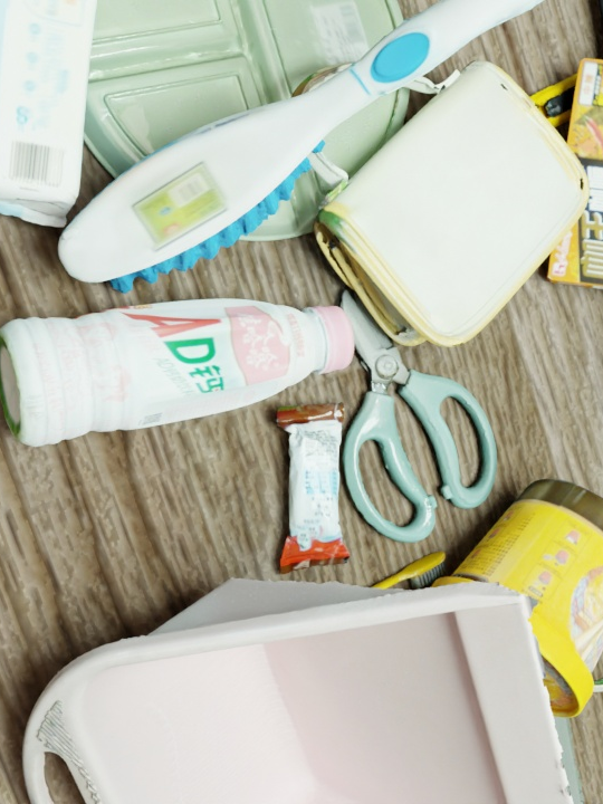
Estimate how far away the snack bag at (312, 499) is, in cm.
63.3
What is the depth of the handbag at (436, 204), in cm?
63.8
